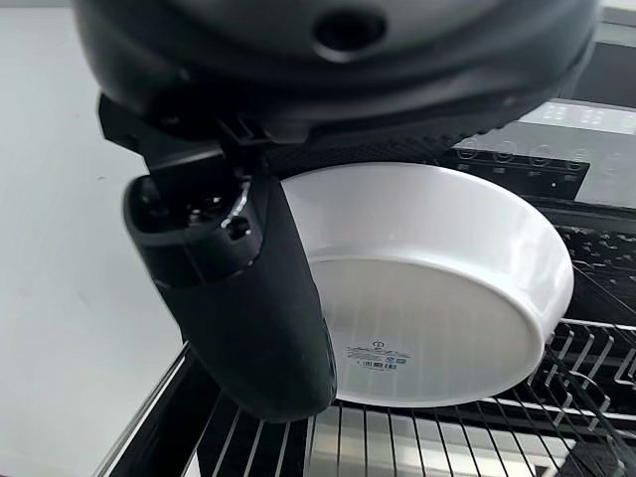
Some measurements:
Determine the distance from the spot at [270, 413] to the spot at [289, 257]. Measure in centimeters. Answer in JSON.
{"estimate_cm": 4.8}
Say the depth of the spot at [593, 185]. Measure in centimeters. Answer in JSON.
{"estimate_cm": 19.4}
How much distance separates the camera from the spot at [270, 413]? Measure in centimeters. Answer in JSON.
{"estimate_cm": 8.5}
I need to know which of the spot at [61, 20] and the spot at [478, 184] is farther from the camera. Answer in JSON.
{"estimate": "spot at [61, 20]"}
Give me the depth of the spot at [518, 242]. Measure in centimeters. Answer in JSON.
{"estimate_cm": 11.4}
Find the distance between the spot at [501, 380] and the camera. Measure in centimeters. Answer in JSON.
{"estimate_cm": 17.5}
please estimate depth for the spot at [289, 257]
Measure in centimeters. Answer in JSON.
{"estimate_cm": 6.9}
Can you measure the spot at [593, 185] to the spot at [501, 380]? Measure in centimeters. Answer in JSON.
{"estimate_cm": 14.0}
